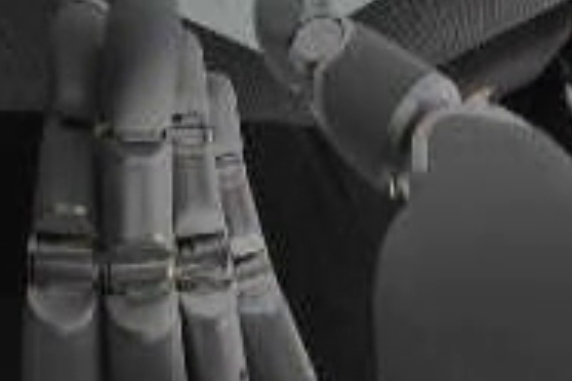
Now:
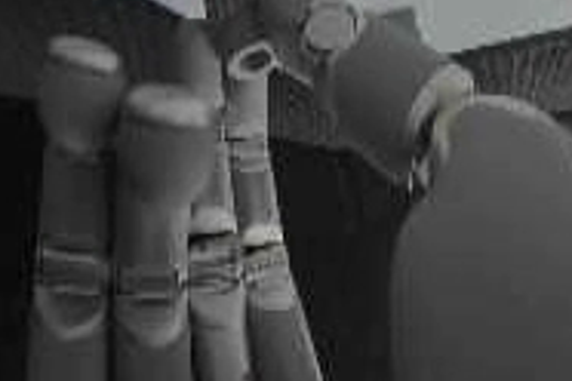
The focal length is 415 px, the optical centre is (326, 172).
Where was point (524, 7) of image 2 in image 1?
out of view
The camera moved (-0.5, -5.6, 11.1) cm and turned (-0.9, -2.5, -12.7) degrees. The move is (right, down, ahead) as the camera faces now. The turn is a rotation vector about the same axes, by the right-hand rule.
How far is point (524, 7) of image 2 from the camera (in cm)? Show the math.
In image 1: out of view, so can't triangulate
Estimated depth ≈ 18.9 cm
